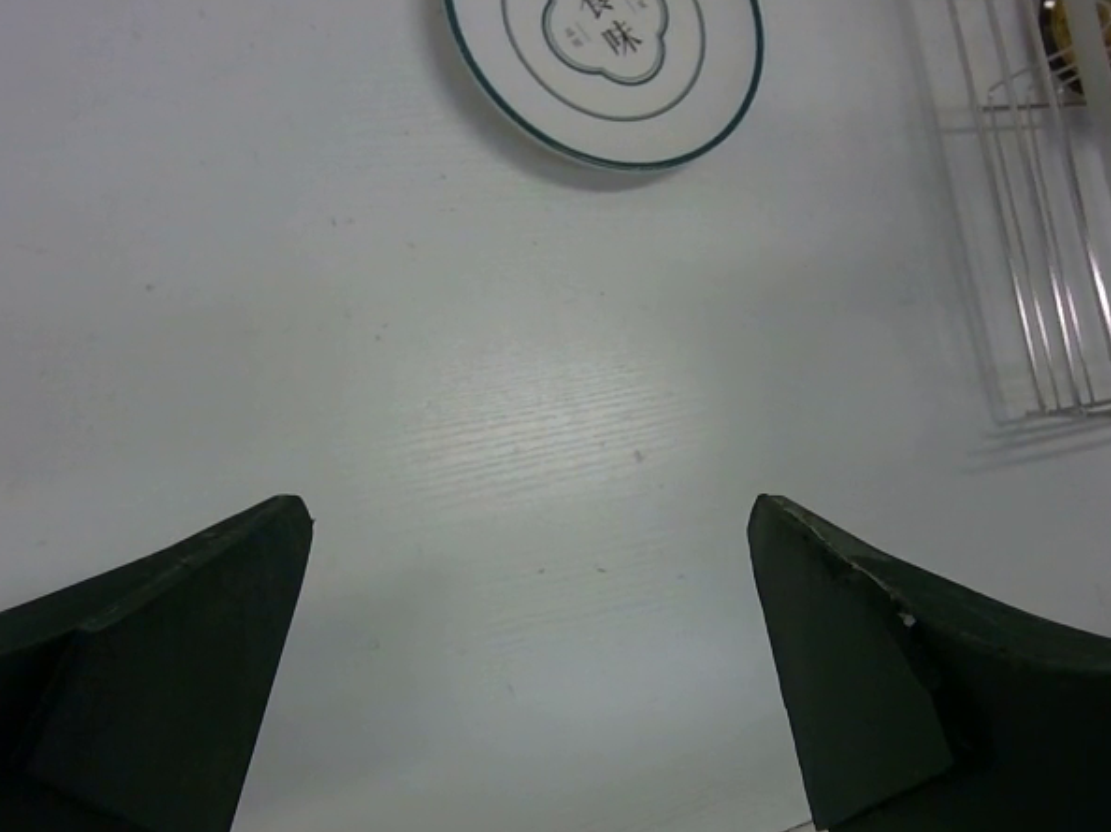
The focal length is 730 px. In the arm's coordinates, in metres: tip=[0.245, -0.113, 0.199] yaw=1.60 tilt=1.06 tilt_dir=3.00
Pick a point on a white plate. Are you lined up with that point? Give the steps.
White plate: pixel (629, 70)
Where the gripper would land, going straight down: (416, 527)
Gap right in the picture ≈ 0.102 m
Gap up in the picture ≈ 0.238 m
Picture right, in the arm's axes = (cos(yaw), sin(yaw)) = (cos(1.60), sin(1.60)) = (-0.029, 1.000)
Picture up, in the arm's axes = (-sin(yaw), cos(yaw)) = (-1.000, -0.029)
Move = gap right · picture right + gap up · picture up = 0.102 · (-0.029, 1.000) + 0.238 · (-1.000, -0.029) = (-0.241, 0.095) m
Target = tip + move = (0.245, -0.113) + (-0.241, 0.095) = (0.004, -0.018) m
Length of the move = √((-0.241)² + 0.095²) = 0.259 m
Lined up (within 0.02 m)? 0.259 ≥ 0.02, so no
